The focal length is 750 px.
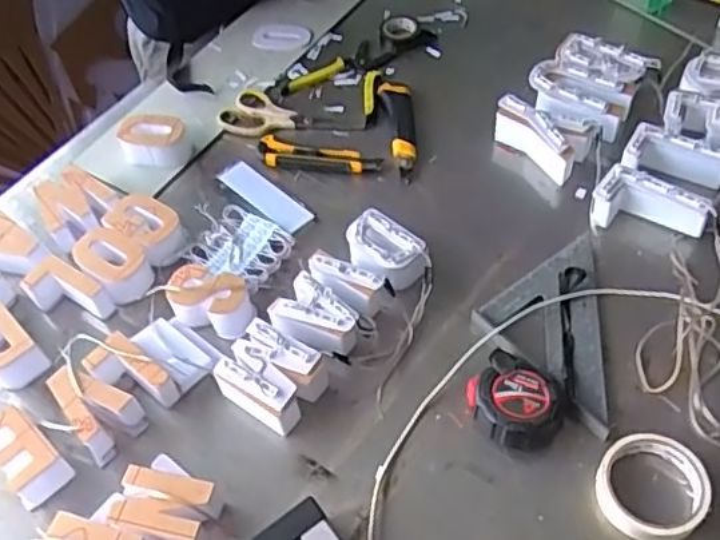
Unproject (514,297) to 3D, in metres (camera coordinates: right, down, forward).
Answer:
(0.165, 0.029, 0.798)

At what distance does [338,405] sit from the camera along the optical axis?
745 millimetres

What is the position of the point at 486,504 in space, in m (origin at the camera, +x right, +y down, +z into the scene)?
(0.112, 0.207, 0.664)

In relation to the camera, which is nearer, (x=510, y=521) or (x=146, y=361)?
(x=510, y=521)

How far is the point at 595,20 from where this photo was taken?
3.851ft

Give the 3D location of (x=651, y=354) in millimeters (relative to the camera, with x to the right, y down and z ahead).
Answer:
(289, 84, 746)

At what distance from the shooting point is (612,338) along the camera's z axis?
769mm

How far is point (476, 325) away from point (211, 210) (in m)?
0.339

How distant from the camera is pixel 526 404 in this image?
69.2cm

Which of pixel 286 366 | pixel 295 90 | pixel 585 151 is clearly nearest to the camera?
pixel 286 366

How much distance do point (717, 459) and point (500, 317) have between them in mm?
241

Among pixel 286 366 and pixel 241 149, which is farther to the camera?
pixel 241 149

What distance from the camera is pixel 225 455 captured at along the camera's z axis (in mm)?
725

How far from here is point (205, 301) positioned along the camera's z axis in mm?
777

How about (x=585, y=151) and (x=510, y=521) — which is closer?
(x=510, y=521)

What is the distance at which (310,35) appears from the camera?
1.109 m

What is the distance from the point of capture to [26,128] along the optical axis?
165.2cm

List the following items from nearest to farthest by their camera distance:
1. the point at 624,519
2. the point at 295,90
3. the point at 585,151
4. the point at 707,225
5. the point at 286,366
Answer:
1. the point at 624,519
2. the point at 286,366
3. the point at 707,225
4. the point at 585,151
5. the point at 295,90

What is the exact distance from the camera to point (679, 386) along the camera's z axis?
2.359 ft

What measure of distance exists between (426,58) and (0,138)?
3.354 ft

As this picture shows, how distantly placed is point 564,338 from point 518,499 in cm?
17.8

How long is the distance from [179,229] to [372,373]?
280 millimetres

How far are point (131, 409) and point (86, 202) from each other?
280mm
